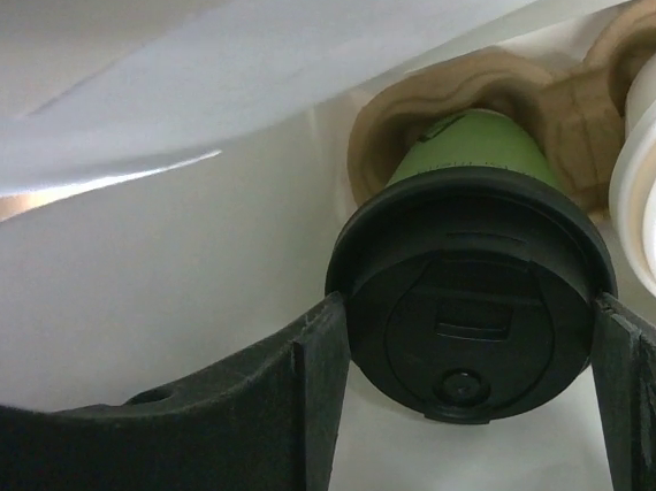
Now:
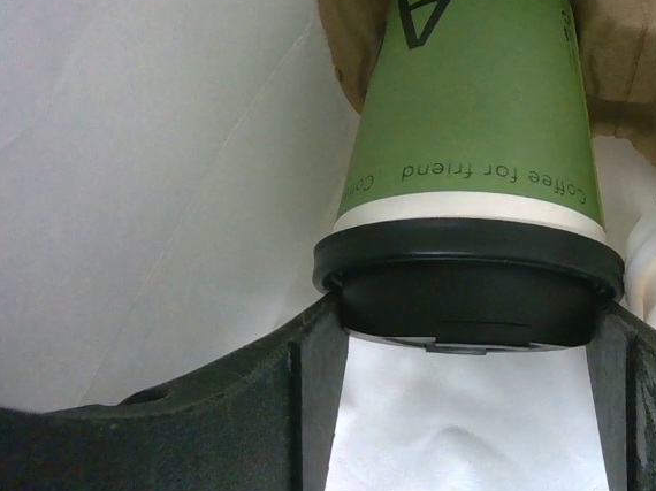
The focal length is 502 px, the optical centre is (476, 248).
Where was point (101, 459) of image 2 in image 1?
on the gripper
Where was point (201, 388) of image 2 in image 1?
on the gripper
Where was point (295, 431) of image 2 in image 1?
on the gripper
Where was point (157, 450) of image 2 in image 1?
on the gripper
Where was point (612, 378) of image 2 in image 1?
on the gripper
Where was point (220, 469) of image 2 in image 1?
on the gripper
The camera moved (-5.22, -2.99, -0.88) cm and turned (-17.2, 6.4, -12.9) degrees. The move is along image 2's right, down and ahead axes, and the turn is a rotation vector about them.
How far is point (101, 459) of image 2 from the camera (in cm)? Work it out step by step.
Match in image 1: it moves with the camera, so can't triangulate
Estimated depth ≈ 5.0 cm
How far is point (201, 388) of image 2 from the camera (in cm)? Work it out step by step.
Match in image 1: it moves with the camera, so can't triangulate
Estimated depth ≈ 7.7 cm
